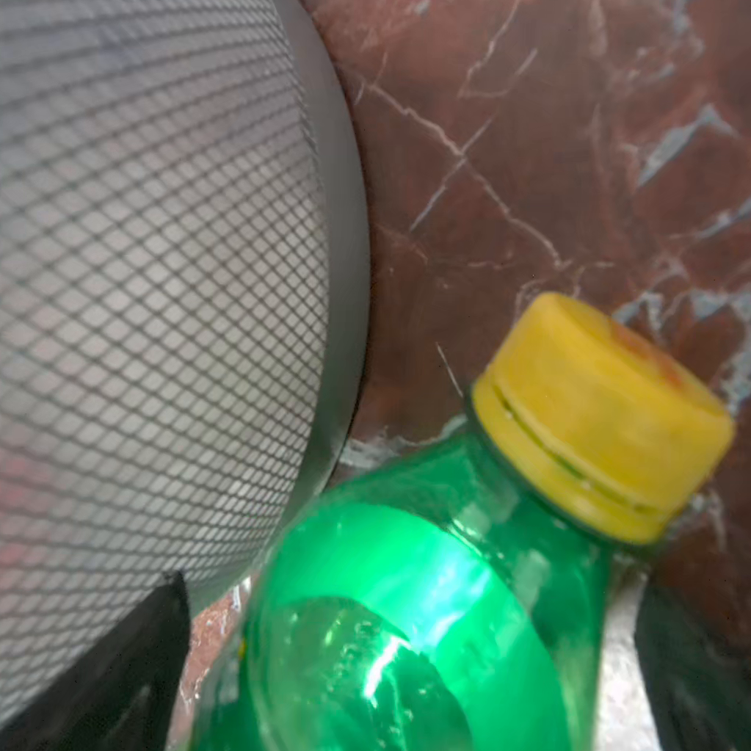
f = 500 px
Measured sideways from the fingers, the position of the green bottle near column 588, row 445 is 0.022 m right.
